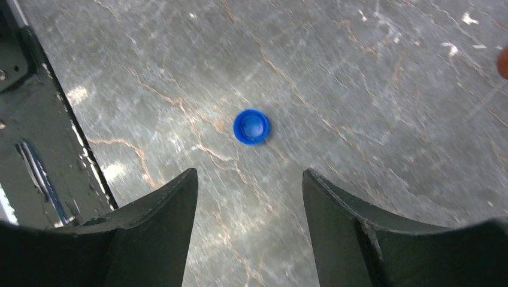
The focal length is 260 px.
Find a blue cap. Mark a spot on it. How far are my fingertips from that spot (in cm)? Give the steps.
Where the fingertips would meet: pixel (249, 173), depth: about 15.0 cm
Blue cap: pixel (251, 125), depth: about 22.9 cm
Forward = object depth - fingertip depth = 22.9 - 15.0 = 7.9 cm
Right of the fingertips: about 0.0 cm
Down from the fingertips: about -3.4 cm
Total distance = sqrt(forward^2 + right^2 + down^2) = sqrt(7.9^2 + 0.0^2 + (-3.4)^2) = 8.6 cm
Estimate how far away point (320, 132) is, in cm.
22.1
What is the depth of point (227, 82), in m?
0.235
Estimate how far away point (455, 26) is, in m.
0.198
